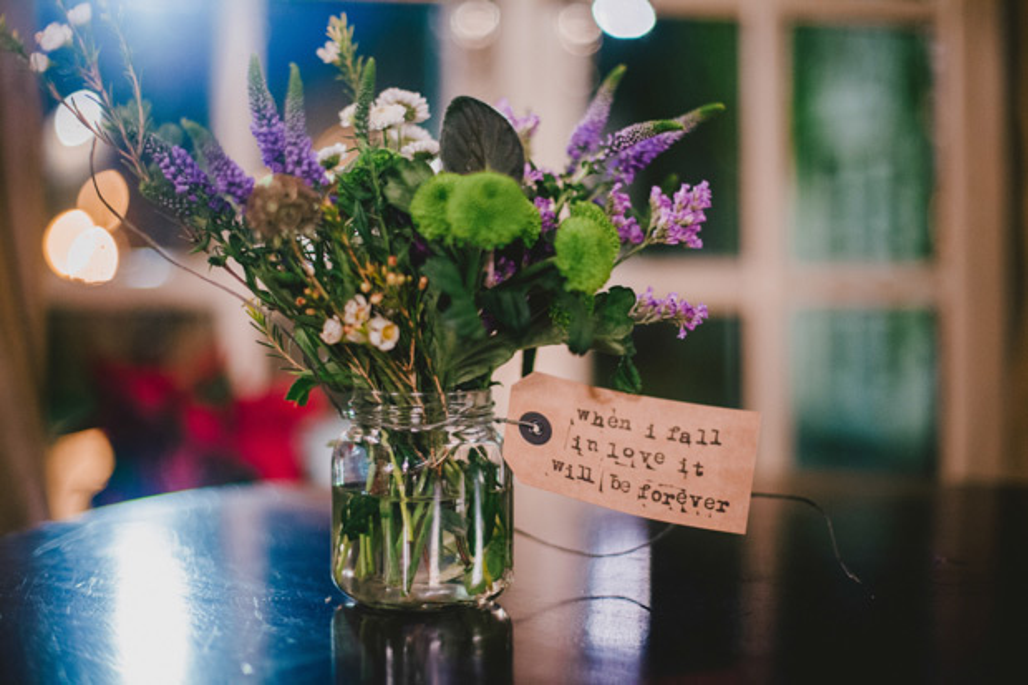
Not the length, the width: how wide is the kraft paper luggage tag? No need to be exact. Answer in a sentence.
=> The width across the kraft paper luggage tag works out to 6 centimetres.
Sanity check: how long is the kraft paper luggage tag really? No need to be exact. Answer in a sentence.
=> A ruler laid along the kraft paper luggage tag would read about 12 centimetres.
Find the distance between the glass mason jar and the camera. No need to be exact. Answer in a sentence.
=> Seen from the camera, the glass mason jar lies at a depth of 61 centimetres.
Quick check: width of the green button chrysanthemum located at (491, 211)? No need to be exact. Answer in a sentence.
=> Measured across, the green button chrysanthemum located at (491, 211) comes to 4 centimetres.
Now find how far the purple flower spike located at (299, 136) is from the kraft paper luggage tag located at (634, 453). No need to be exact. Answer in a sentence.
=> The vector from the kraft paper luggage tag located at (634, 453) to the purple flower spike located at (299, 136) has a length of 22 centimetres.
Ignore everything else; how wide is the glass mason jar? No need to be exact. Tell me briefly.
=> Width-wise, the glass mason jar comes in at 9 centimetres.
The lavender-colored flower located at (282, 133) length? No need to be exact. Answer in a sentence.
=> The length of the lavender-colored flower located at (282, 133) is about 7 centimetres.
